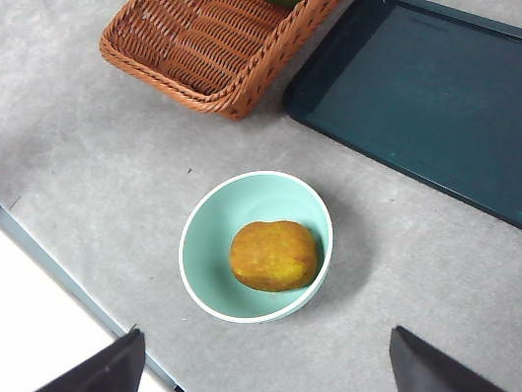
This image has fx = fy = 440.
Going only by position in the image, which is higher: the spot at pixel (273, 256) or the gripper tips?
The spot at pixel (273, 256).
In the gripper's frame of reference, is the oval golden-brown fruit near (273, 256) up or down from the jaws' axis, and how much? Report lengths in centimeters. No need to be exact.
6 centimeters down.
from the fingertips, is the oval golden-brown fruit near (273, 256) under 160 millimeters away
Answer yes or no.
No.
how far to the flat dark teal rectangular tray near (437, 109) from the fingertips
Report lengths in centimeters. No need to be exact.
About 33 centimeters.
